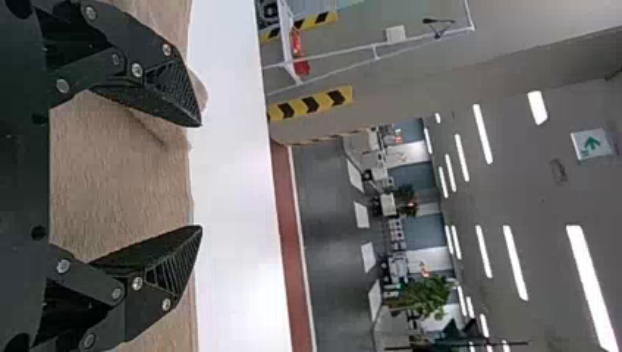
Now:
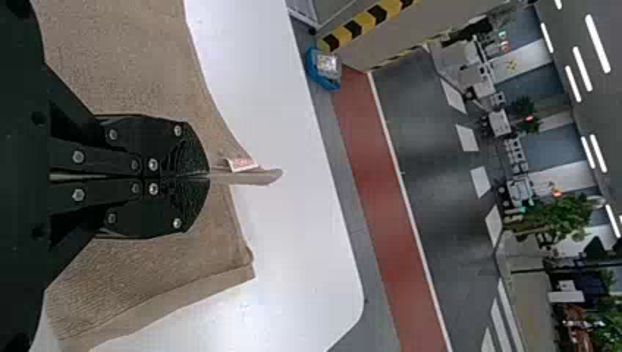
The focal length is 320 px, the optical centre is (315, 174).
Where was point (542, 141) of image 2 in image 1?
[417, 225]
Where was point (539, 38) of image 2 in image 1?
[422, 139]
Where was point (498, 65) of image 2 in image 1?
[391, 153]
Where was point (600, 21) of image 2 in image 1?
[464, 140]
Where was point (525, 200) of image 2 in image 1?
[402, 277]
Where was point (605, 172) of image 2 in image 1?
[459, 259]
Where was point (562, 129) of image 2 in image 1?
[433, 217]
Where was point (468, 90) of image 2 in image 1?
[367, 171]
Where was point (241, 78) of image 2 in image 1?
[230, 244]
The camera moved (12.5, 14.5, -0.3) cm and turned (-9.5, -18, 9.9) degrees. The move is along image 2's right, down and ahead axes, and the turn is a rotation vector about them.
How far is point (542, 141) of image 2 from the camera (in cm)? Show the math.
In image 1: (417, 225)
Lens distortion: small
With the camera's turn undone = (417, 225) rotated by (9.5, 18, -9.9) degrees = (547, 145)
Parallax in x = 547 - 542 = 5 px, too small to triangulate
Estimated depth ~ 1294.7 cm
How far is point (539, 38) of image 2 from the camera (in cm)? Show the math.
In image 1: (422, 139)
Lens distortion: small
With the camera's turn undone = (422, 139) rotated by (9.5, 18, -9.9) degrees = (544, 40)
Parallax in x = 544 - 539 = 5 px, too small to triangulate
Estimated depth ~ 1183.3 cm
